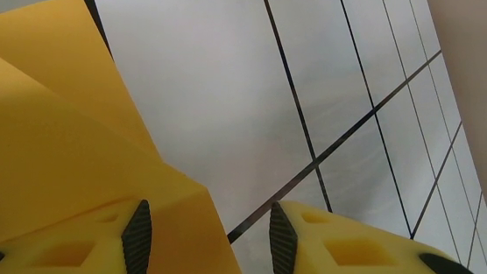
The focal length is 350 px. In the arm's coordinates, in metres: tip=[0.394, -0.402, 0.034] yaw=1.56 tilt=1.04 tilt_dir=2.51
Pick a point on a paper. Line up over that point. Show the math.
Paper: pixel (31, 141)
Where the gripper would land: (181, 215)
Offset right in the picture ~ -0.043 m
Offset up in the picture ~ 0.017 m
Picture right, in the arm's axes = (cos(yaw), sin(yaw)) = (cos(1.56), sin(1.56)) = (0.011, 1.000)
Picture up, in the arm's axes = (-sin(yaw), cos(yaw)) = (-1.000, 0.011)
Move = offset right * picture right + offset up * picture up = -0.043 * (0.011, 1.000) + 0.017 * (-1.000, 0.011) = (-0.017, -0.043) m
Target = tip + move = (0.394, -0.402) + (-0.017, -0.043) = (0.377, -0.445) m
Distance to move = sqrt((-0.017)**2 + (-0.043)**2) = 0.046 m
Lined up before the move (within 0.02 m)? 0.046 >= 0.02, so no
